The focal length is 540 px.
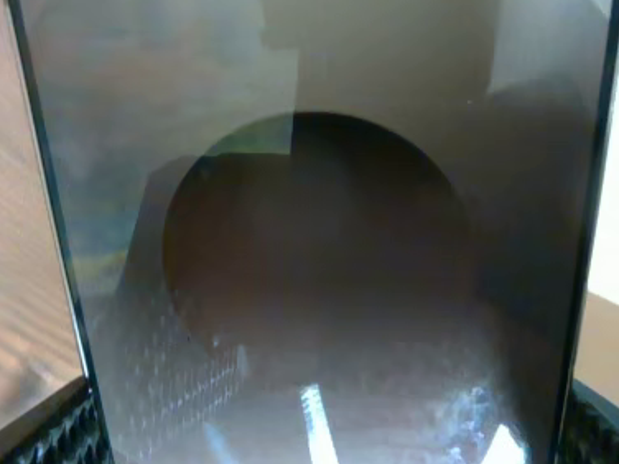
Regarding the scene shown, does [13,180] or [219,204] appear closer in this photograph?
[219,204]

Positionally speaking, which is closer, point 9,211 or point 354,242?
point 354,242

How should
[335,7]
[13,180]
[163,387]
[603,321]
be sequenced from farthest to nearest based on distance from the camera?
[603,321]
[13,180]
[163,387]
[335,7]

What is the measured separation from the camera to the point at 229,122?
0.072 meters

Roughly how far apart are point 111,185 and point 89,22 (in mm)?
22

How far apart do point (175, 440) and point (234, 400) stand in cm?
1.3

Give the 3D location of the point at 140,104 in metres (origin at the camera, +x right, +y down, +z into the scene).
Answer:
(-0.022, -0.017, 0.072)

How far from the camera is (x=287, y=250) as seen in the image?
7.9 centimetres

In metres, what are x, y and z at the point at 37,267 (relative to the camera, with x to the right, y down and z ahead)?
(-0.159, 0.020, 0.321)

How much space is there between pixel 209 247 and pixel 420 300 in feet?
0.106

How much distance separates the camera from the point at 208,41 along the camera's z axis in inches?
2.70

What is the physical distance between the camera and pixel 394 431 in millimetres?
89

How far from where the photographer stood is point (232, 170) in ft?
0.246

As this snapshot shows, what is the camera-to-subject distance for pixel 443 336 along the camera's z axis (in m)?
0.082

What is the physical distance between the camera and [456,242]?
0.076 m

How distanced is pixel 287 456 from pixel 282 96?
6.1cm

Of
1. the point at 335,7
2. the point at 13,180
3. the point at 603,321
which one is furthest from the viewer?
the point at 603,321

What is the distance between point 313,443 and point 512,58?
0.068 m

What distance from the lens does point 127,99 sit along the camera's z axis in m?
0.072

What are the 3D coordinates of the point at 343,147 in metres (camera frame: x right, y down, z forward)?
(0.005, -0.012, 0.072)

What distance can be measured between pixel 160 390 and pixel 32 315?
28.6 centimetres

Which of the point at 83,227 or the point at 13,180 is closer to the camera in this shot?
the point at 83,227

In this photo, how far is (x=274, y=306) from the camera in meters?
0.083
